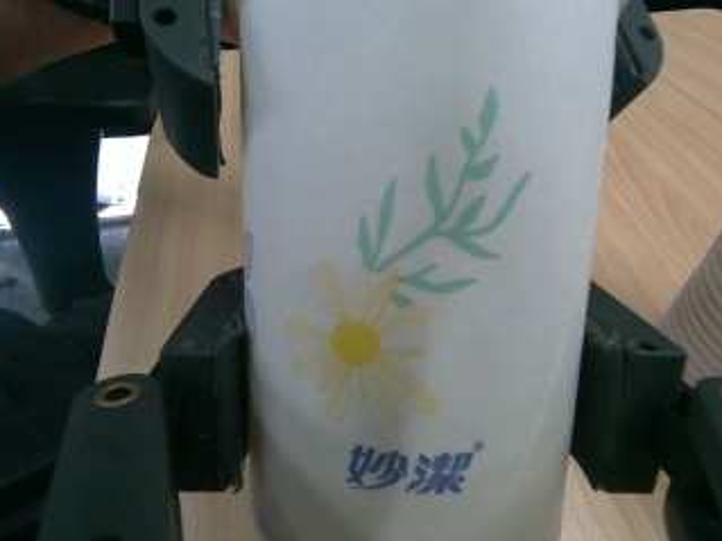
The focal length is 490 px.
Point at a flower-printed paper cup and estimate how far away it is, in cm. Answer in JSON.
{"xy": [424, 130], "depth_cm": 5.6}
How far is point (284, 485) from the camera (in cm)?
7.5
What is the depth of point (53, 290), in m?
0.43
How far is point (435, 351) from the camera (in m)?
0.06
